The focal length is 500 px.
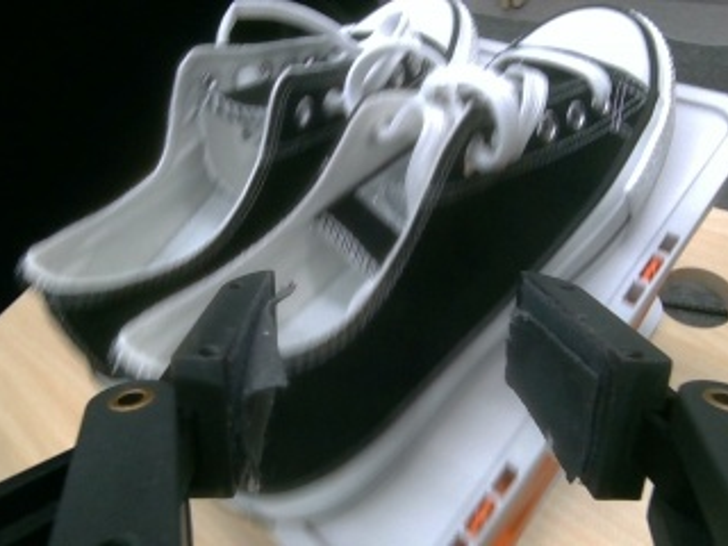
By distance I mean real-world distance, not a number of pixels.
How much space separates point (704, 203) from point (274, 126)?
0.16 metres

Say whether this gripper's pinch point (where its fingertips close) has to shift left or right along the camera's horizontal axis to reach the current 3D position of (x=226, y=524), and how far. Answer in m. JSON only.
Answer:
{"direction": "left", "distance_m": 0.101}

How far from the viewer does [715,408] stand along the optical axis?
6.8cm

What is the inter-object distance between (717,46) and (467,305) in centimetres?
156.3

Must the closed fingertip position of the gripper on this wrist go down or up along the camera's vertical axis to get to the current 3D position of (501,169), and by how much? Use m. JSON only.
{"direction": "up", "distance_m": 0.039}

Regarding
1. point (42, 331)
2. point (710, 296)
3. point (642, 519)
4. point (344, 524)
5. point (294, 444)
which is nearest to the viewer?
point (294, 444)

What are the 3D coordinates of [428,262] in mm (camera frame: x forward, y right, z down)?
(147, 19, -3)

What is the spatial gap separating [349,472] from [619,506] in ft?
0.74

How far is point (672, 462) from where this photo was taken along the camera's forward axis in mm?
71

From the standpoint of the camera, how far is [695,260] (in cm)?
35.7

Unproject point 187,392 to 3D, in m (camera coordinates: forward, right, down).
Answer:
(0.070, -0.025, 0.017)

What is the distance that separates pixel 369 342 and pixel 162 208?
0.392ft

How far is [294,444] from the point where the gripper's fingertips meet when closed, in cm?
5.0

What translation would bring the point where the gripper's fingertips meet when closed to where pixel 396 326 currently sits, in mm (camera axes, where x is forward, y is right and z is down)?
(31, 4, 9)

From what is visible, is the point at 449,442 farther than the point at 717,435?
Yes

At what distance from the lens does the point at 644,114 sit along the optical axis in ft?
0.61

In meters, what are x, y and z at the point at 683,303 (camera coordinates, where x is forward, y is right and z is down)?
(0.341, 0.218, 0.021)

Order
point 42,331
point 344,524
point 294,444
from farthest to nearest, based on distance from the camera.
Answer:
point 42,331, point 344,524, point 294,444

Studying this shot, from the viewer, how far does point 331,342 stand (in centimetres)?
13.4

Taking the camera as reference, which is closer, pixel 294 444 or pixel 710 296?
pixel 294 444

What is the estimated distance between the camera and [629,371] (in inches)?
2.84

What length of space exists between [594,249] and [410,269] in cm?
7.4

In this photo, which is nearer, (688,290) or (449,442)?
(449,442)

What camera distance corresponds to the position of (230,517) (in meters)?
0.34

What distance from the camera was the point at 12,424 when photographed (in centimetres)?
43.6

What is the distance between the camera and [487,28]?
154.2 cm

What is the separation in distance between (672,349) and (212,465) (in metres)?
0.34
